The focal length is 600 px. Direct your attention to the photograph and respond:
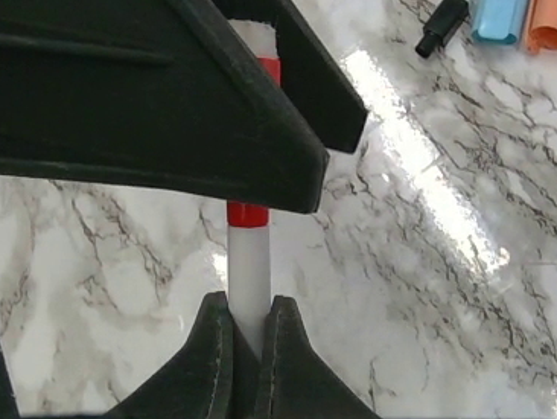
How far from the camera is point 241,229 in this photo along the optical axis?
12.1cm

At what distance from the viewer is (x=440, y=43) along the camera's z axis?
1.015ft

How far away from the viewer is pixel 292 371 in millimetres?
95

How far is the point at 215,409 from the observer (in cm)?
8.0

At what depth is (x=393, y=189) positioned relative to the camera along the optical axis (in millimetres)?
305

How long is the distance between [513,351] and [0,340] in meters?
0.287

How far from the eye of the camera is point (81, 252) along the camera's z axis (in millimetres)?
353

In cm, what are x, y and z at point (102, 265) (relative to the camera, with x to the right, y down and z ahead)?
(-10.2, 3.3, 34.6)

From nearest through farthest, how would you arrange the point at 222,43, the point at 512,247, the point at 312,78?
the point at 222,43, the point at 312,78, the point at 512,247

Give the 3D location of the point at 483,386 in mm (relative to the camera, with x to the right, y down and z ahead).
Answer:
(93, 81, 268)

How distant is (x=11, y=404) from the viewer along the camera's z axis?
34.2 centimetres

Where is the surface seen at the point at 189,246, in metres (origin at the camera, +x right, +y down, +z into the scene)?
(-0.049, 0.021, 0.332)

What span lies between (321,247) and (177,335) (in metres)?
0.092

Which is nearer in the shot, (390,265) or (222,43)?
(222,43)

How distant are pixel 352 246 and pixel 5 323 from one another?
21.5 cm

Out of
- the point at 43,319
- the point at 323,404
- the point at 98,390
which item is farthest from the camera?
the point at 43,319

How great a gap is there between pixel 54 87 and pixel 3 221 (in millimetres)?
299

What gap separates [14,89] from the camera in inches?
4.39

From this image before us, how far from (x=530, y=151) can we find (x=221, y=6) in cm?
20.3

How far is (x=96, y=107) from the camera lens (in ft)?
0.360

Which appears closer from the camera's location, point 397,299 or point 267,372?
point 267,372

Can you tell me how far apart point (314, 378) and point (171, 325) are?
0.243 meters

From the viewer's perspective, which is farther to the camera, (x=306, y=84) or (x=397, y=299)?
(x=397, y=299)
